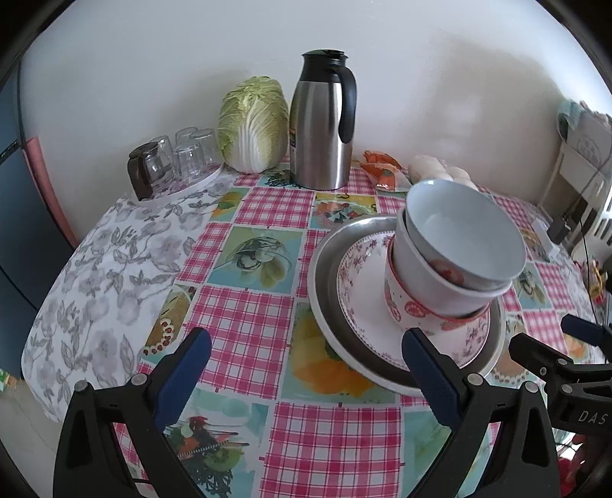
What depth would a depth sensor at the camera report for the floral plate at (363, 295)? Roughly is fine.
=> 246 millimeters
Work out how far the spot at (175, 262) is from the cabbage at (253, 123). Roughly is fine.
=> 285 millimeters
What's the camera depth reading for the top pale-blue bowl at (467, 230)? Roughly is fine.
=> 175 millimeters
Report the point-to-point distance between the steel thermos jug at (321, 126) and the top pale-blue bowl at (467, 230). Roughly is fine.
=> 303 millimeters
